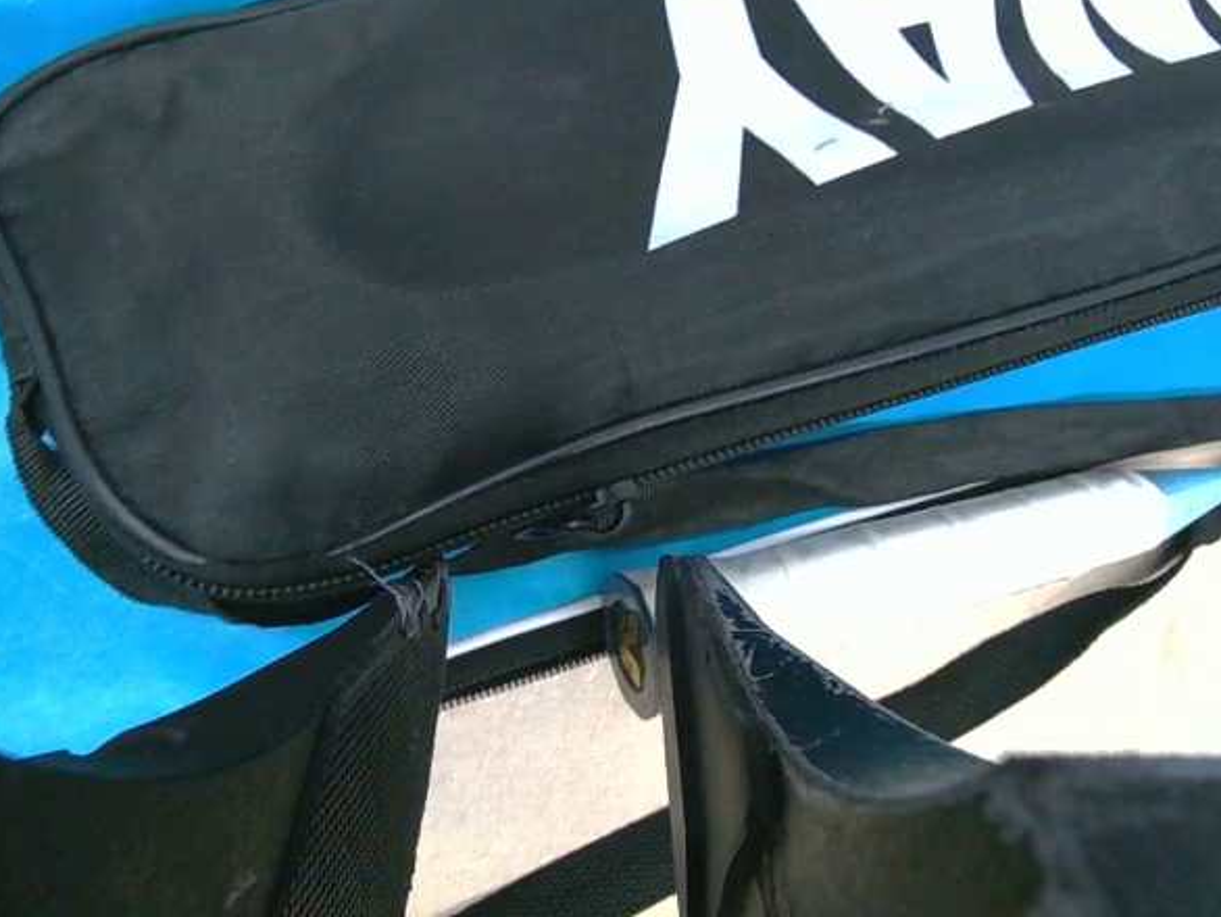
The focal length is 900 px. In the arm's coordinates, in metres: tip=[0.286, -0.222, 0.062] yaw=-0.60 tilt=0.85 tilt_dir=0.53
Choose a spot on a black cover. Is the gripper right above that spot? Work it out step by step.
Black cover: pixel (438, 269)
Where the gripper would land: (514, 542)
Offset right in the picture ≈ -0.021 m
Offset up in the picture ≈ 0.050 m
Picture right, in the arm's axes = (cos(yaw), sin(yaw)) = (cos(-0.60), sin(-0.60)) = (0.825, -0.565)
Picture up, in the arm's axes = (-sin(yaw), cos(yaw)) = (0.565, 0.825)
Move = offset right * picture right + offset up * picture up = -0.021 * (0.825, -0.565) + 0.050 * (0.565, 0.825) = (0.011, 0.053) m
Target = tip + move = (0.286, -0.222) + (0.011, 0.053) = (0.297, -0.169) m
Length of the move = sqrt(0.011^2 + 0.053^2) = 0.054 m
Lined up (within 0.02 m)? 0.054 >= 0.02, so no
